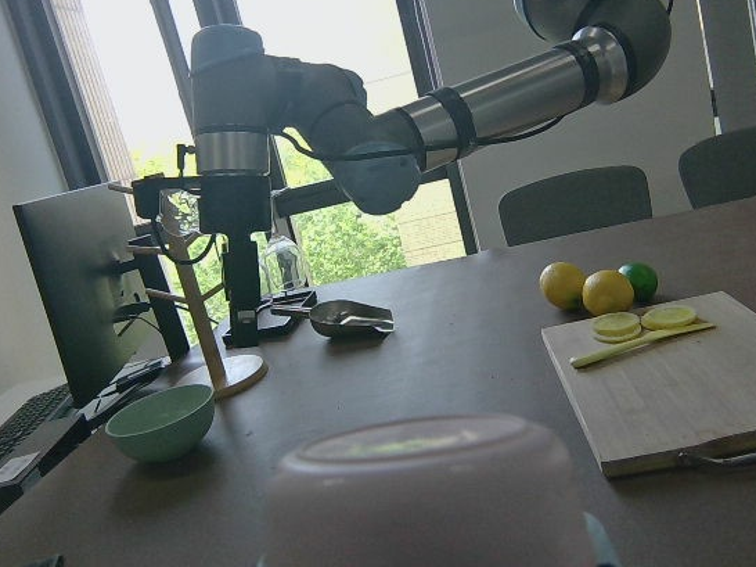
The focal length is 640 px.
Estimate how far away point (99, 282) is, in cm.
113.4
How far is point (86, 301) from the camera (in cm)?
106.7
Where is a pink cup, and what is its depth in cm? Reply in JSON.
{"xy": [424, 485], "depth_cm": 8.2}
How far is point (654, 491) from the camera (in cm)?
51.9
